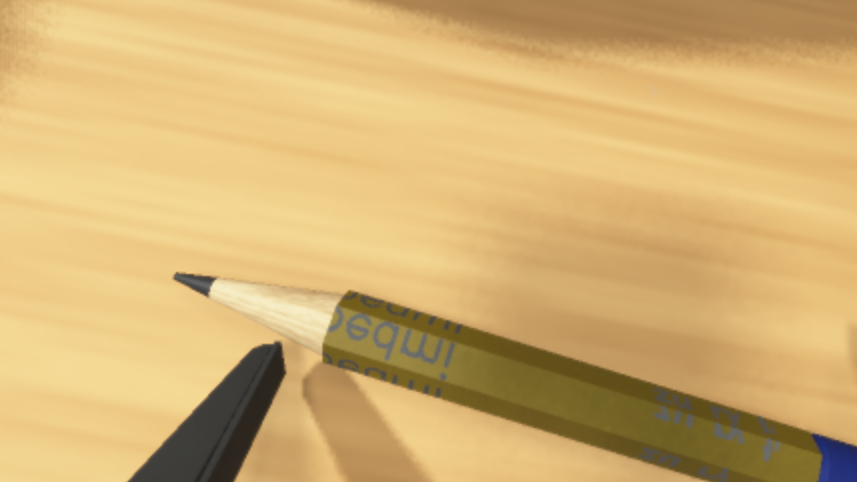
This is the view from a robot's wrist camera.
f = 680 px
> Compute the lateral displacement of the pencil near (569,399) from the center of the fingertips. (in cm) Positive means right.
-0.2
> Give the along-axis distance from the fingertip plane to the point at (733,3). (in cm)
4.3
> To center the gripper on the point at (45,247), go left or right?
left
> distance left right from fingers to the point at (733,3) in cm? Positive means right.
3.2
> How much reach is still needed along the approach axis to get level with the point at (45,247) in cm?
1.3
